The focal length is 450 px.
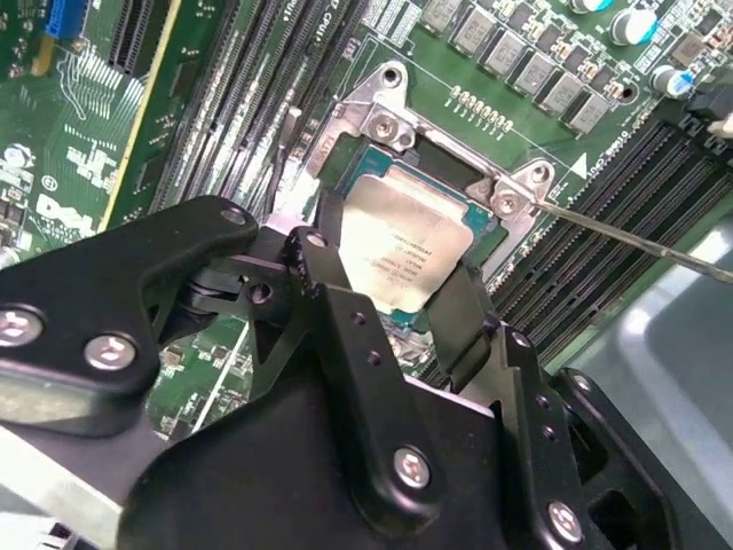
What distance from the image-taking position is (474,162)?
0.141 metres

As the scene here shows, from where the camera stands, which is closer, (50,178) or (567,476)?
(567,476)

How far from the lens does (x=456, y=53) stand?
129 millimetres

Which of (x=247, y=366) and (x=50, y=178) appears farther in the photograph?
(x=247, y=366)

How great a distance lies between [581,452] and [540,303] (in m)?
0.074

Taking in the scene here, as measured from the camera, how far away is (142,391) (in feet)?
0.198

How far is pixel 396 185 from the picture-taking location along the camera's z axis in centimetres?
14.1

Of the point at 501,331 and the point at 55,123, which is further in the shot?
the point at 55,123

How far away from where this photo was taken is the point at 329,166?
14.7 centimetres

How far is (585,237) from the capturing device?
155 millimetres

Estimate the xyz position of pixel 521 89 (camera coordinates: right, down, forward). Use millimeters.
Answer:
(45, -53, 130)

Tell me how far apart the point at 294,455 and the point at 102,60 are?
0.132m

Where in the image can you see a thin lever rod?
[627, 237]

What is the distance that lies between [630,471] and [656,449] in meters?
0.057

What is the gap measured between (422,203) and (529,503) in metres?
0.094

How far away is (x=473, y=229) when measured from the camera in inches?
5.99

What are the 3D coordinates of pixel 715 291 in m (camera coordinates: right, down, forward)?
(0.117, 0.006, 0.149)

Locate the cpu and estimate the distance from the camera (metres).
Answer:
(403, 249), 0.148 metres

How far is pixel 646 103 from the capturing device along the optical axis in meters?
0.134
